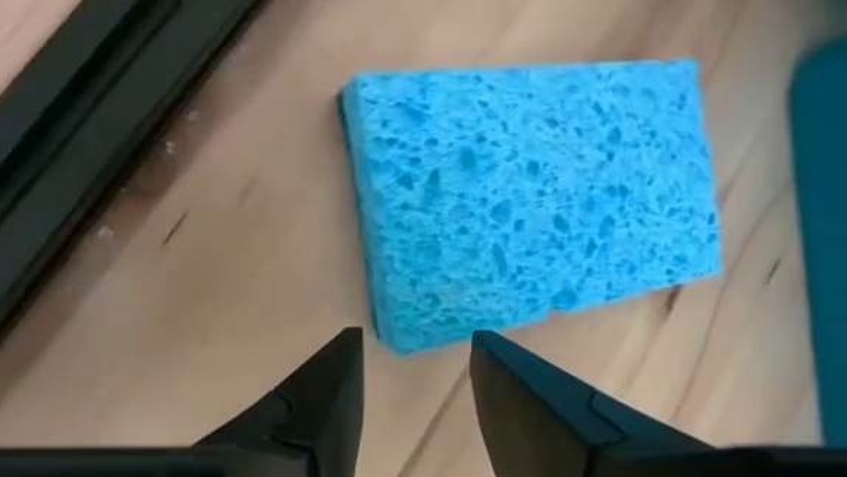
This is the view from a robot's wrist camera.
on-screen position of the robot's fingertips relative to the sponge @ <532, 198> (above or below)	Below.
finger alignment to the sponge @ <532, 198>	0.03 m to the right and 0.03 m up.
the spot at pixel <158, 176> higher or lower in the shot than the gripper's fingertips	Higher.
